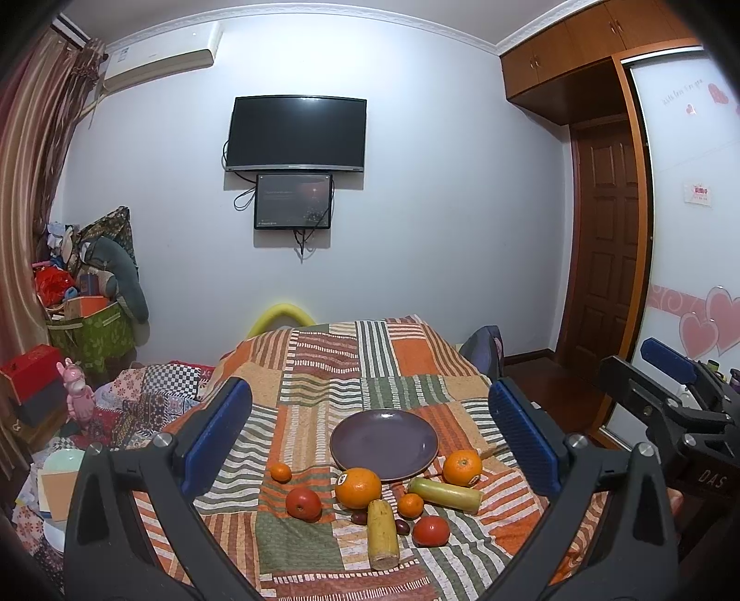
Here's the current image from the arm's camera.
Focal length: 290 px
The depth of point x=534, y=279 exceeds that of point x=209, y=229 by 0.61 m.
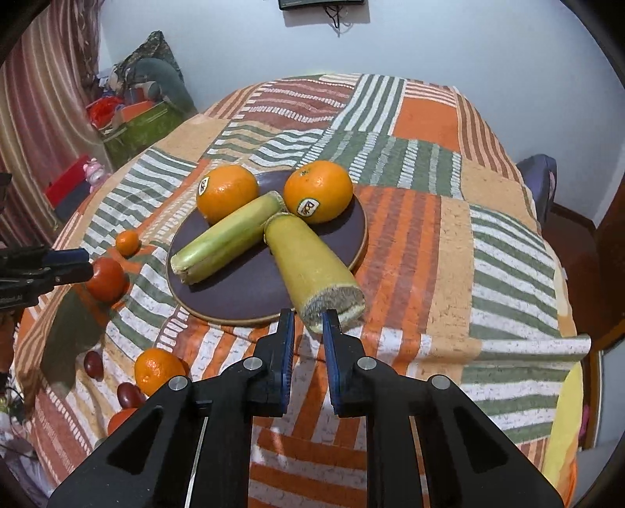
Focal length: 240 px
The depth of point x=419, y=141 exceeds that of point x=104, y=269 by 0.12 m.
